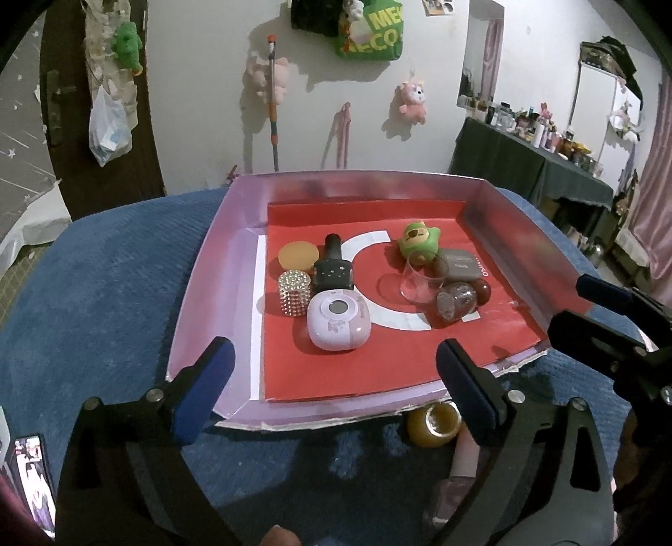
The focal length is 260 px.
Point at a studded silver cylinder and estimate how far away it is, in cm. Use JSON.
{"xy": [294, 293], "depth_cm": 19.2}
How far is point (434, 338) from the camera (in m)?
0.194
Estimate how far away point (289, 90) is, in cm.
106.9
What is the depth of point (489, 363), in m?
0.174
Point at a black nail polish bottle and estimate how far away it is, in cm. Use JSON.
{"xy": [334, 269], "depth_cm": 22.1}
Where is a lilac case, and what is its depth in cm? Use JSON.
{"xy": [338, 321], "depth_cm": 17.4}
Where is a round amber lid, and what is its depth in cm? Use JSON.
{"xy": [298, 255], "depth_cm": 23.7}
